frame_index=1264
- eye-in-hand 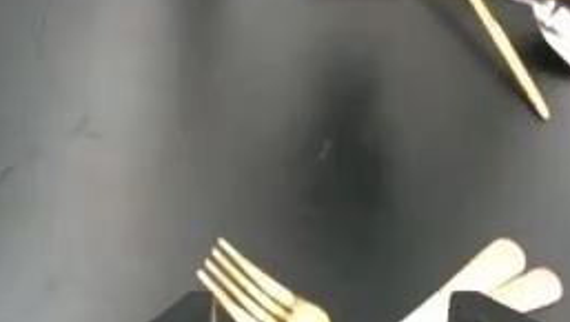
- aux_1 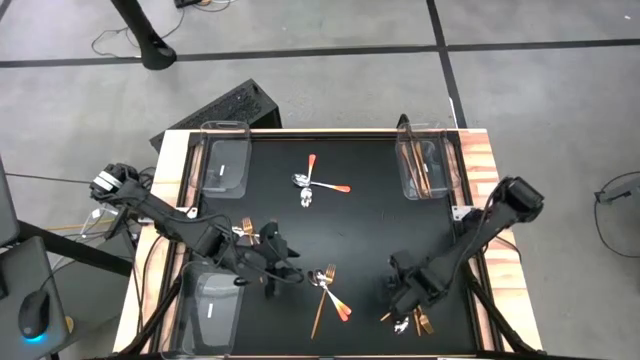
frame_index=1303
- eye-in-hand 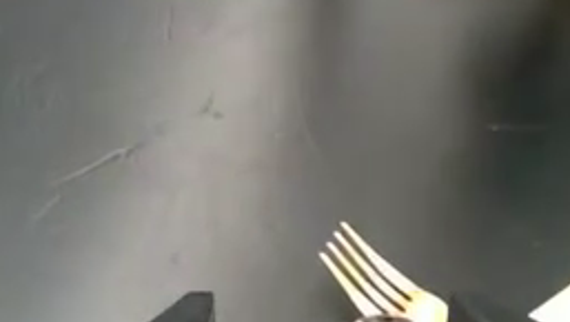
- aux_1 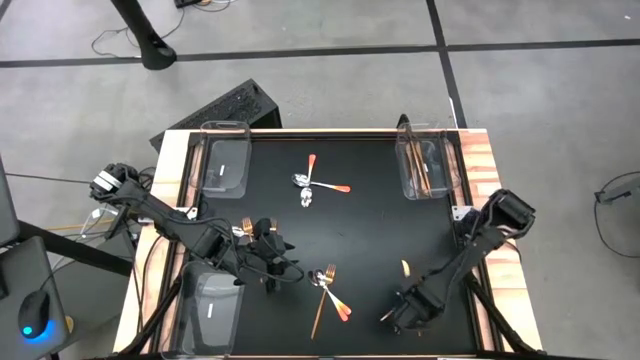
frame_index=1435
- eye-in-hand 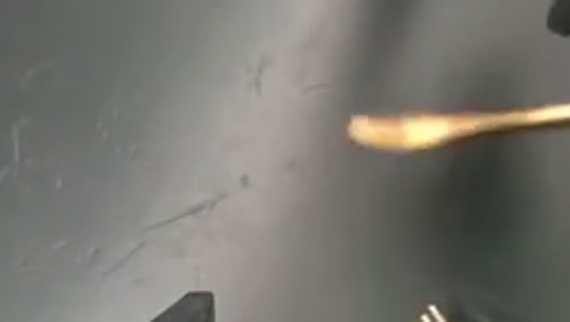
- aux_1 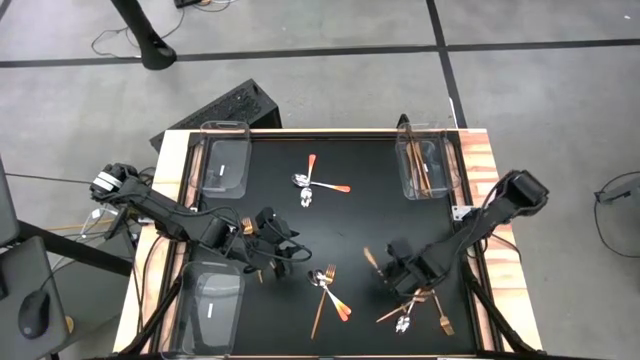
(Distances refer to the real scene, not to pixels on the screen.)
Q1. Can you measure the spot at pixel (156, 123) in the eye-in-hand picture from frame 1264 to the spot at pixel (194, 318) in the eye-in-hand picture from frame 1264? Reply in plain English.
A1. Looks like 27 cm.

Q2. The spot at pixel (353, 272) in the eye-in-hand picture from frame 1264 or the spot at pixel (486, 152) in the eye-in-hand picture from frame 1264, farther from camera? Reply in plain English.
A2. I think the spot at pixel (486, 152) in the eye-in-hand picture from frame 1264.

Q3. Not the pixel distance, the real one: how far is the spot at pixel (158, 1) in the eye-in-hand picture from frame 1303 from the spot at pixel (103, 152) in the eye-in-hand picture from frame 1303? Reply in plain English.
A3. Straight line: 10 cm.

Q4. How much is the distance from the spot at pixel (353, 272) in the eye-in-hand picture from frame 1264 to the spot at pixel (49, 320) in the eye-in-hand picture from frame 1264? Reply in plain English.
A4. I'd say 13 cm.

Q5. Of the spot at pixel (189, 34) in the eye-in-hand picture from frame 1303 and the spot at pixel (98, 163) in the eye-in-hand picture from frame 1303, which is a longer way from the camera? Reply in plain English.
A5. That would be the spot at pixel (189, 34) in the eye-in-hand picture from frame 1303.

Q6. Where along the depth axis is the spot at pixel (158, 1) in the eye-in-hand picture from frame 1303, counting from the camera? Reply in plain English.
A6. 39 cm from the camera.

